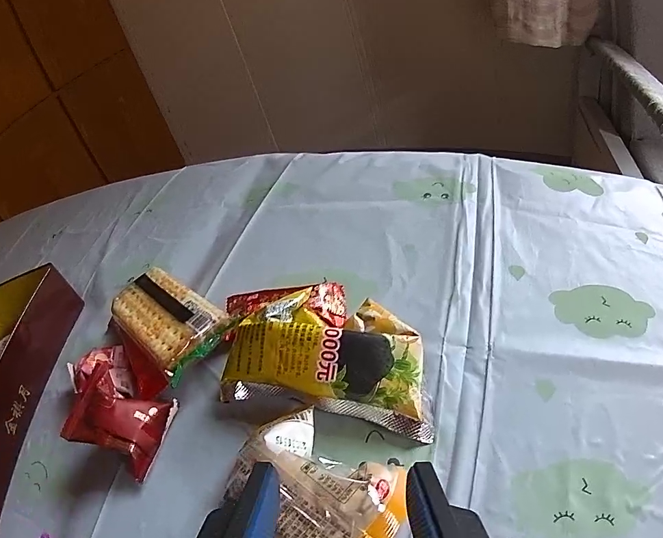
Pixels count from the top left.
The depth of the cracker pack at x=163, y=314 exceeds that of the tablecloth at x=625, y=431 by 8.8 cm.
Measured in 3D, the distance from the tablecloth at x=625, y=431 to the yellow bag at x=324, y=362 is 16.1 cm.
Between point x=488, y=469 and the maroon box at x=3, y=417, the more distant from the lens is the maroon box at x=3, y=417.
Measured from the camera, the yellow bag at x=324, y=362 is 20.2 cm away.
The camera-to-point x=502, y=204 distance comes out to 30.8 cm.
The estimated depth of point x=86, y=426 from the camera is 20.3 cm.
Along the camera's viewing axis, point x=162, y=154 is 149.5 cm out.
